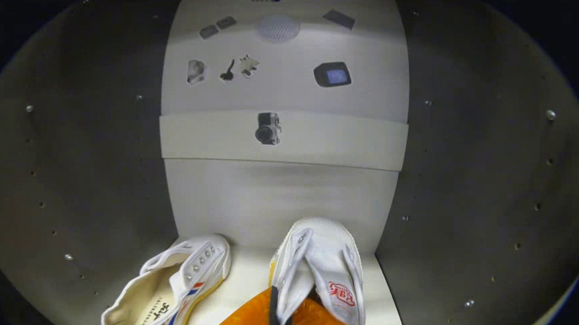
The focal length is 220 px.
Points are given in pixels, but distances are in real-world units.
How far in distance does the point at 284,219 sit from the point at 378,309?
0.194 m

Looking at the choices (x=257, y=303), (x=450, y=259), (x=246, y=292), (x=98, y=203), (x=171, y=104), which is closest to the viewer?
(x=257, y=303)

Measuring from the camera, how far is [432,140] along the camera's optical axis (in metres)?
0.195

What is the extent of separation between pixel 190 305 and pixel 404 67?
1.362 ft

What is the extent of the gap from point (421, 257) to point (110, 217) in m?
0.341

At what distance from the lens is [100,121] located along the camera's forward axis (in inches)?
6.35

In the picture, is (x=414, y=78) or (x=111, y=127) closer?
(x=111, y=127)

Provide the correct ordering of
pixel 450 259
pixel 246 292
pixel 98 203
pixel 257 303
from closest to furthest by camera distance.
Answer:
1. pixel 257 303
2. pixel 450 259
3. pixel 98 203
4. pixel 246 292

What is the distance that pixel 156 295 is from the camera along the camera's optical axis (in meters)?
0.170

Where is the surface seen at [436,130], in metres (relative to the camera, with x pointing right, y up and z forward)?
(0.150, 0.045, 0.187)

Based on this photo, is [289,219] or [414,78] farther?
[289,219]

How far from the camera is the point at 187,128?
279mm

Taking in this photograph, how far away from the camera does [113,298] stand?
5.47 inches

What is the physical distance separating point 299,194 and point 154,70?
292 mm

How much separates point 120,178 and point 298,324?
9.69 inches

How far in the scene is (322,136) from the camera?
10.82 inches

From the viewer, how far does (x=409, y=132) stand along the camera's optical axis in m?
0.251

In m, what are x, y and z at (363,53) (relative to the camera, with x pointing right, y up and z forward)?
(0.100, 0.174, 0.250)

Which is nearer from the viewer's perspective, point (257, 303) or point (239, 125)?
point (257, 303)

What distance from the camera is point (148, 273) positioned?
162mm

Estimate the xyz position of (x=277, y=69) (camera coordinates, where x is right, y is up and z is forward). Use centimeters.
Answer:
(-1.4, 13.9, 26.2)

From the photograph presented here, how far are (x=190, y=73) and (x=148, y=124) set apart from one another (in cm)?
9.9

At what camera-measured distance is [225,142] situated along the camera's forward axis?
282mm
